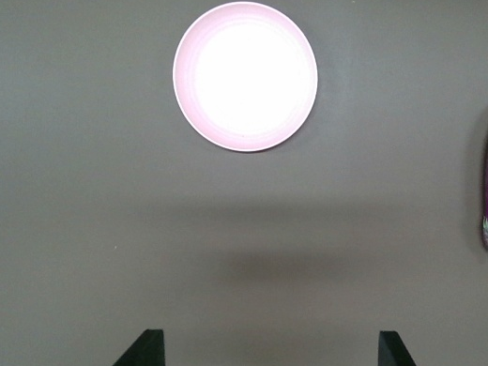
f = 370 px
> Could a parallel gripper set to 40cm close around the pink plate? Write 1 for yes and 0 for no.
1
> From this vantage point, how far off is the pink plate? Measure in centimeters. Number only.
50.9
